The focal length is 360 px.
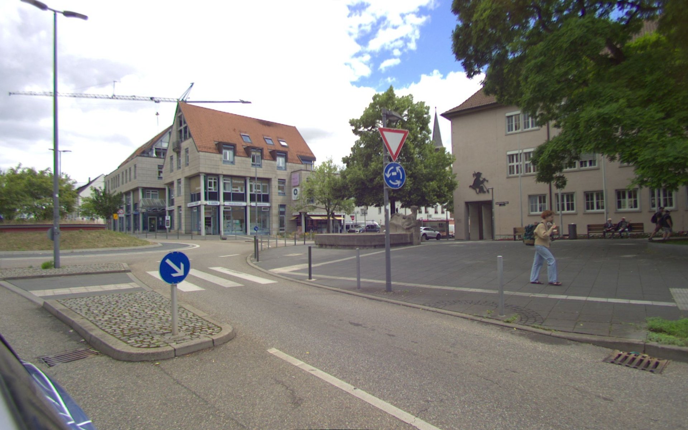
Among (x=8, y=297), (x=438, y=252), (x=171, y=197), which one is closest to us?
(x=8, y=297)

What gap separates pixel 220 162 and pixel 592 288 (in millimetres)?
40505

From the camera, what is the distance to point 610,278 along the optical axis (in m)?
8.33

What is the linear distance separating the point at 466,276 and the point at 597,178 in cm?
2339

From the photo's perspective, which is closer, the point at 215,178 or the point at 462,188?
the point at 462,188

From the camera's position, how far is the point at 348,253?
17.6m

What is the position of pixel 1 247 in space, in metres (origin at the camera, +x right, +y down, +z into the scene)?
(-16.80, 1.64, 17.84)

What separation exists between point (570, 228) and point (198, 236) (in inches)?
1478

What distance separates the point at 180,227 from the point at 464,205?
34443 mm

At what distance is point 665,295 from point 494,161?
26724mm

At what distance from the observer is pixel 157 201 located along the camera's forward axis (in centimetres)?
5174

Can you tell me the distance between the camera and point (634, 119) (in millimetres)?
9656

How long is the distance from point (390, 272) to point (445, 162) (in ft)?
58.6

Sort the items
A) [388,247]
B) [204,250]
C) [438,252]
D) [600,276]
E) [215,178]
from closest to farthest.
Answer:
[600,276] < [438,252] < [388,247] < [204,250] < [215,178]

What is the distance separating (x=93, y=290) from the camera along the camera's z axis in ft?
27.5

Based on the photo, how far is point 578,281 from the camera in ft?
26.7

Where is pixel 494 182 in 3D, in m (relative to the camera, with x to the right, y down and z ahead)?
(13.62, -2.67, 31.21)

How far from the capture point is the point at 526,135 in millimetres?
29696

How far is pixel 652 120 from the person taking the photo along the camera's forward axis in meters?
9.19

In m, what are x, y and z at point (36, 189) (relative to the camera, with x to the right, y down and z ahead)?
(-18.67, -1.48, 22.07)

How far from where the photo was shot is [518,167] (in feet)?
98.6

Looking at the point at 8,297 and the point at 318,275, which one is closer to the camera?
the point at 8,297

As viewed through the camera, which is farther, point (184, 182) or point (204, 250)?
point (184, 182)
